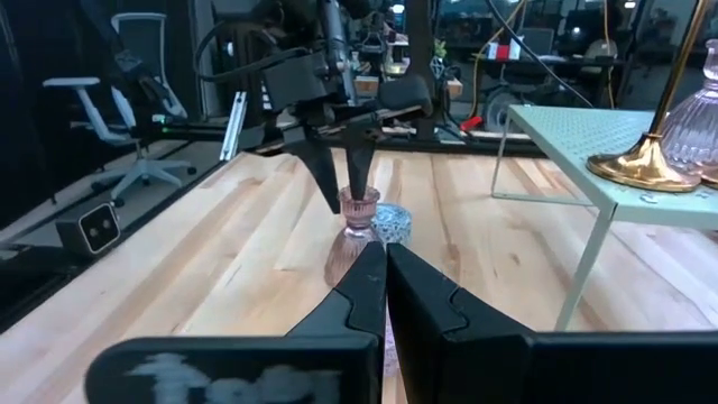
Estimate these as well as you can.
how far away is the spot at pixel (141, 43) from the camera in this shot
214.0 centimeters
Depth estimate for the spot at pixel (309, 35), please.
29.6 centimeters
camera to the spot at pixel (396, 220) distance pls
39.1 centimeters
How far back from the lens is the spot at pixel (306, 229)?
45.0 centimeters
